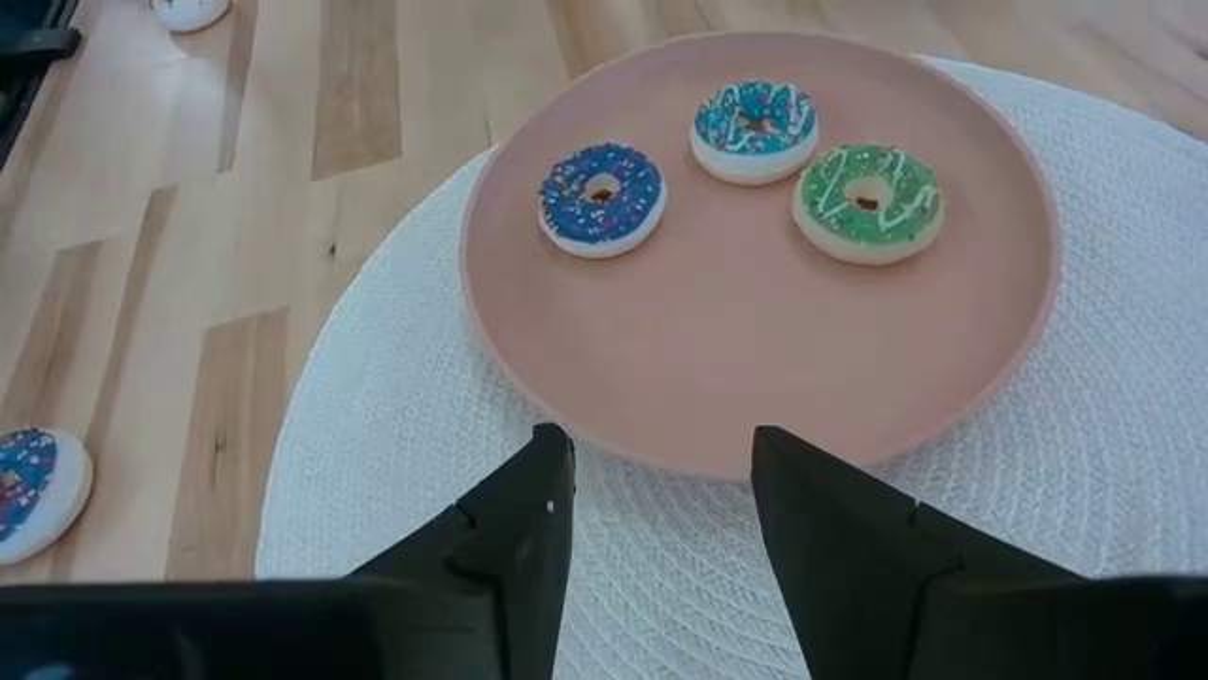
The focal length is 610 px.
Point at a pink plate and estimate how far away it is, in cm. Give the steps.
Position in the image: (706, 337)
Endpoints: (463, 267), (1057, 243)
Span in the image = √((1057 - 463)² + (267 - 243)²) = 594 px
Actual span ≈ 18.7 cm
Depth = focal length × actual span / span in the image = 610 × 18.7 / 594 = 19.2 cm
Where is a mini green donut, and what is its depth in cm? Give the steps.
Position in the image: (865, 197)
Endpoints: (793, 204), (942, 204)
Span in the image = 942 - 793 = 149 px
Actual span ≈ 4.8 cm
Depth = focal length × actual span / span in the image = 610 × 4.8 / 149 = 19.7 cm
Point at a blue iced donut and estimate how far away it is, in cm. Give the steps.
Position in the image: (601, 191)
Endpoints: (557, 244), (644, 157)
Span in the image = √((644 - 557)² + (244 - 157)²) = 123 px
Actual span ≈ 4.8 cm
Depth = focal length × actual span / span in the image = 610 × 4.8 / 123 = 23.8 cm
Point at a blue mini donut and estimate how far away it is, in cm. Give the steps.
Position in the image: (761, 102)
Endpoints: (697, 117), (816, 117)
Span in the image = 816 - 697 = 119 px
Actual span ≈ 4.5 cm
Depth = focal length × actual span / span in the image = 610 × 4.5 / 119 = 23.1 cm
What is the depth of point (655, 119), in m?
0.260
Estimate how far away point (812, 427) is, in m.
0.185
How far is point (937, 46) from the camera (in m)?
0.275
